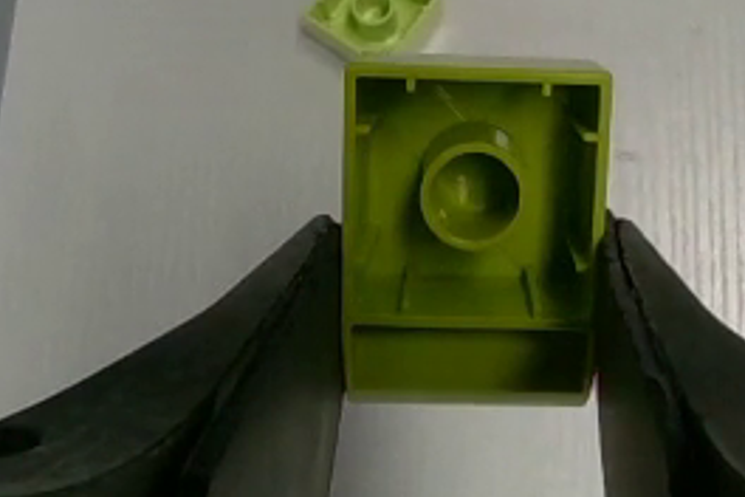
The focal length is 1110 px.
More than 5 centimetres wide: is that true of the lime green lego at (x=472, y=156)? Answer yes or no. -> No.
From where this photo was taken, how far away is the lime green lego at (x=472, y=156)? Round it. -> 14 centimetres.
